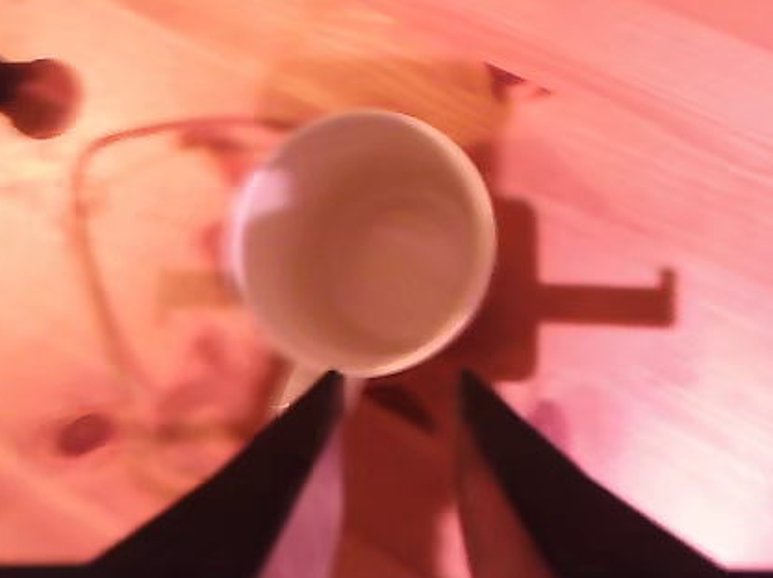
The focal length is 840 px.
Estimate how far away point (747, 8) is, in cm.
32.0
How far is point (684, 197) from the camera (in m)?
0.315
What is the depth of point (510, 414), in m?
0.112
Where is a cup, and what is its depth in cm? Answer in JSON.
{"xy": [362, 230], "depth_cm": 34.0}
